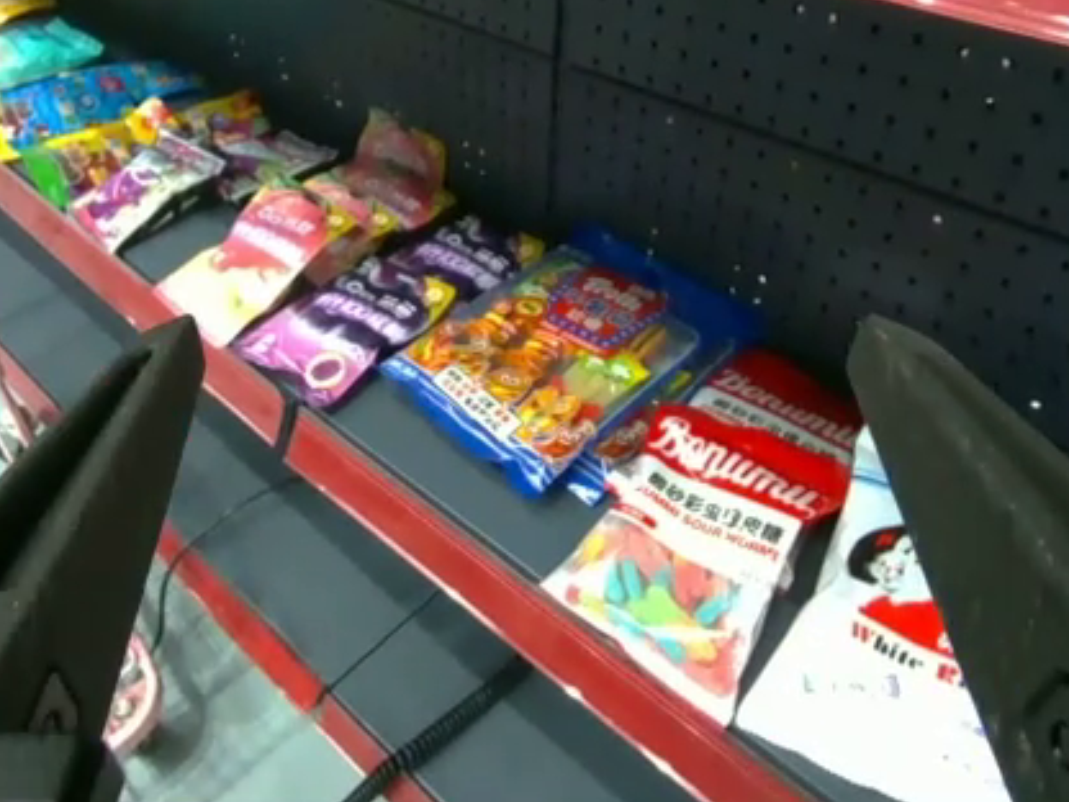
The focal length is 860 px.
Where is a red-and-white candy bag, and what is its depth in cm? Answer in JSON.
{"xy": [674, 569], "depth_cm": 50.5}
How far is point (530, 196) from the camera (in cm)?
77.6
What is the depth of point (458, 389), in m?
0.60
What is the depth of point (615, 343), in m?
0.63
